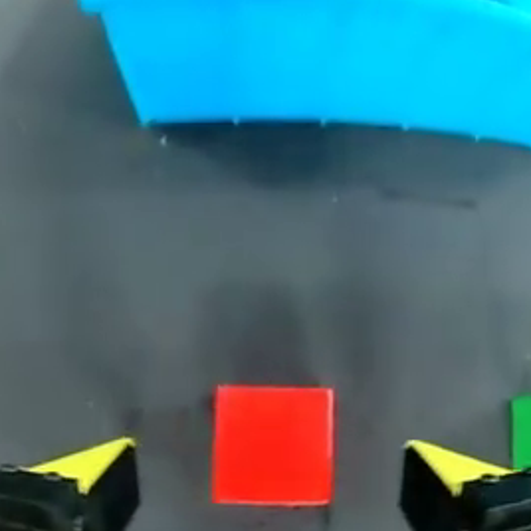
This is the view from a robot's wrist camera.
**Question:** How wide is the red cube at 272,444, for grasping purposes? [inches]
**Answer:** About 1.2 inches.

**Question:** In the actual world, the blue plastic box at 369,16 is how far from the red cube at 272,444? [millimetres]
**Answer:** About 122 millimetres, straight-line.

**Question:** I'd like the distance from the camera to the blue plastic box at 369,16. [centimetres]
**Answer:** About 10.2 centimetres.

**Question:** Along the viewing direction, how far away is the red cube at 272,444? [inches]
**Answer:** Its depth is about 3.8 inches.

